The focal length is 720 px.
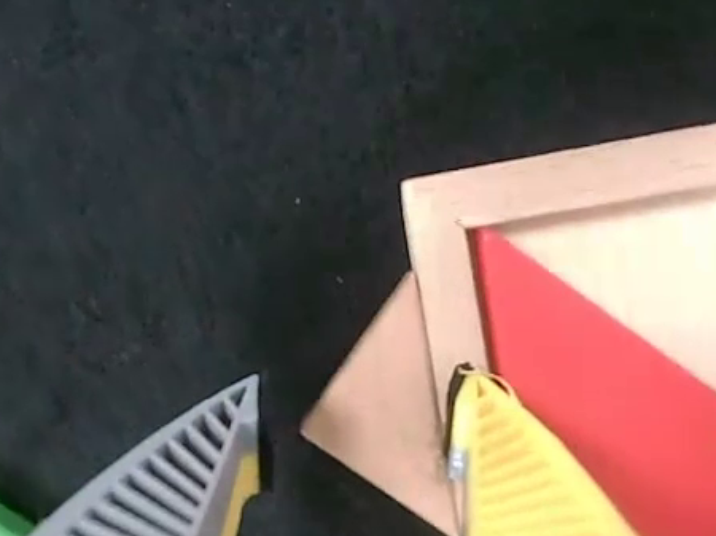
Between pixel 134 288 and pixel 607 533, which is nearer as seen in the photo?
pixel 607 533

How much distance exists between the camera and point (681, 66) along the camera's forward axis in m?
0.13

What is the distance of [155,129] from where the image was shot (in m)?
0.13

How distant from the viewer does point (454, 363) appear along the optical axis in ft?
0.41

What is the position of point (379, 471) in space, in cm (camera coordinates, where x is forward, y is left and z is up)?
(13.0, -0.4, -3.7)

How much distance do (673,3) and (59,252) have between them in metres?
0.12

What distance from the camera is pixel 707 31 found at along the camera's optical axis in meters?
0.13

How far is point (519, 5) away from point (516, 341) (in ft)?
0.19

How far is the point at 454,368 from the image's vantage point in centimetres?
12.4

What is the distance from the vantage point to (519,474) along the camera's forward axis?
100mm

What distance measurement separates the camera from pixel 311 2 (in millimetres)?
128

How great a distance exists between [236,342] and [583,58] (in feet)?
0.26

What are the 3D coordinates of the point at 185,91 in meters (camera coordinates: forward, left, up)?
(0.129, 0.031, 0.032)

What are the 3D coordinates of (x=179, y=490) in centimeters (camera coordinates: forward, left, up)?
(9.6, 2.4, -3.0)

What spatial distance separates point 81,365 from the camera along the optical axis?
13.0 centimetres

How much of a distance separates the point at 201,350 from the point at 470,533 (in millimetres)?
61

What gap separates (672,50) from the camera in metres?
0.13

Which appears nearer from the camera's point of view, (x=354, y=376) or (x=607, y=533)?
(x=607, y=533)

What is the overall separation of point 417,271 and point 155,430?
5.6 centimetres

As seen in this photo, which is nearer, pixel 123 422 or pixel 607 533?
pixel 607 533
